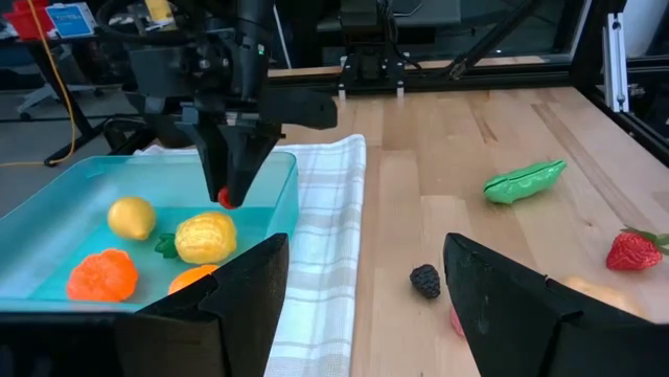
How should the gripper move laterally to back off from the lemon: to the right or to the left?
right
gripper stays still: does the tupperware need to go right to line up with it?
yes
